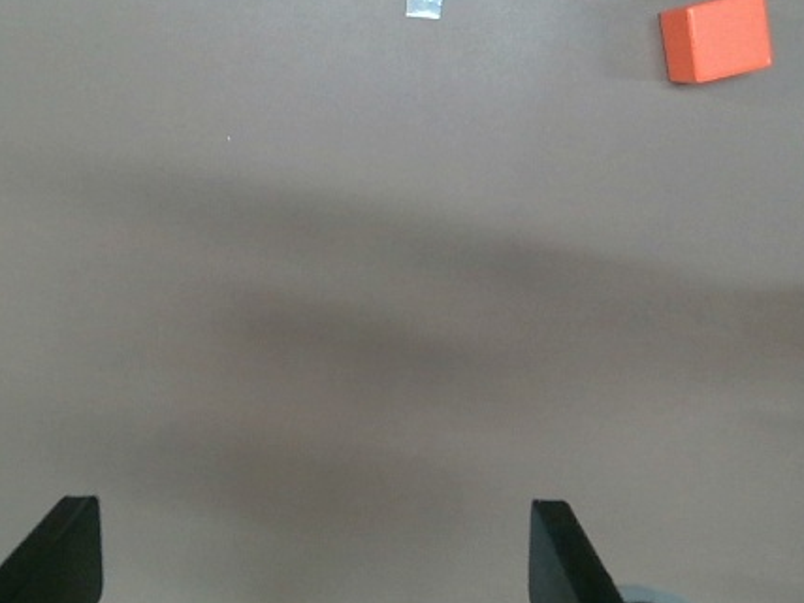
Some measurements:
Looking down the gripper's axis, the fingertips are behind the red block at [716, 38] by 0.312 meters.
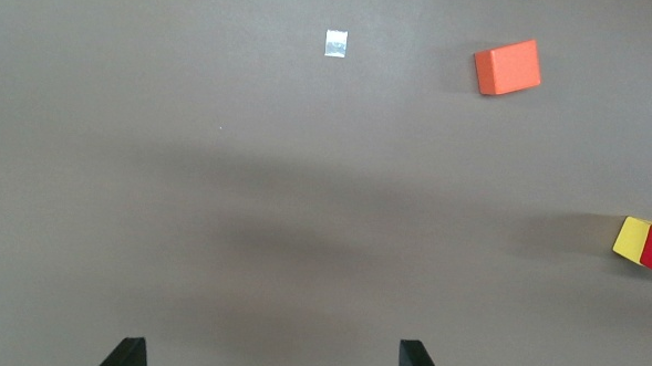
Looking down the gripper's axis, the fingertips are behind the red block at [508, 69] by 0.310 meters.
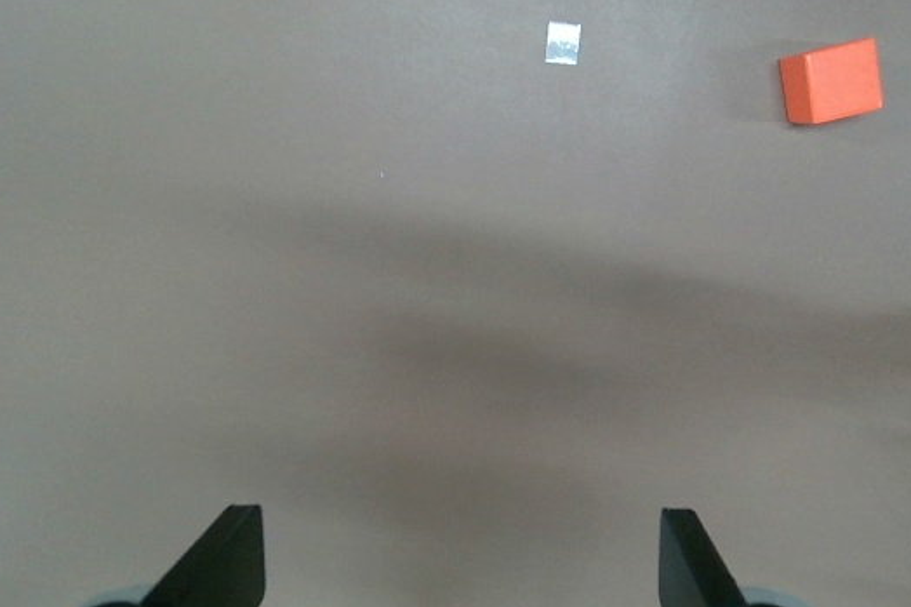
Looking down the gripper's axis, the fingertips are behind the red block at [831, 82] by 0.312 meters.
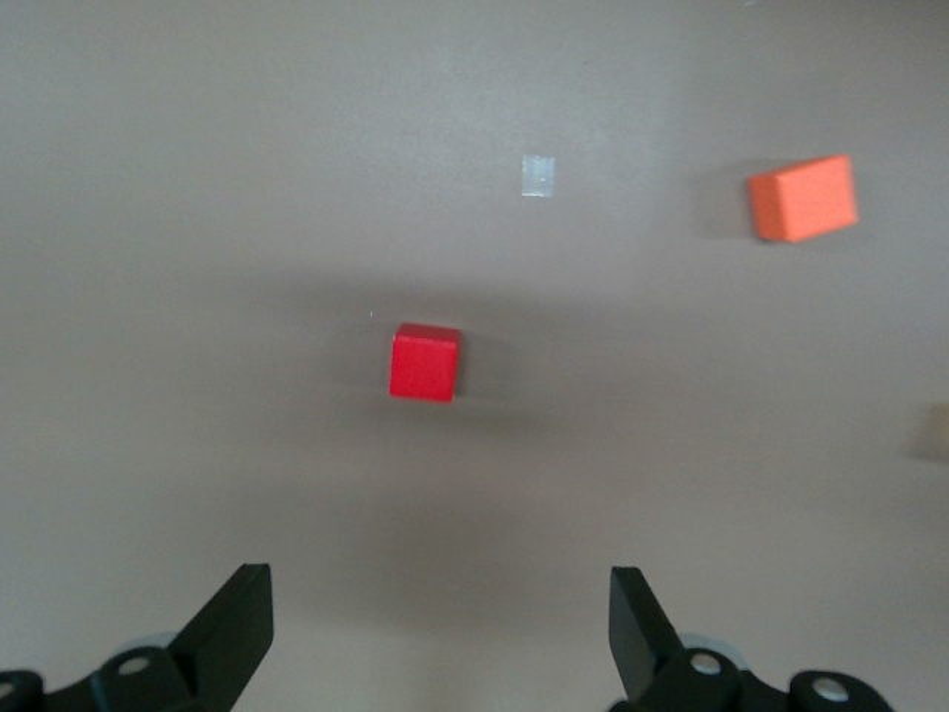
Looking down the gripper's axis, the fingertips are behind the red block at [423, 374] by 0.277 meters.
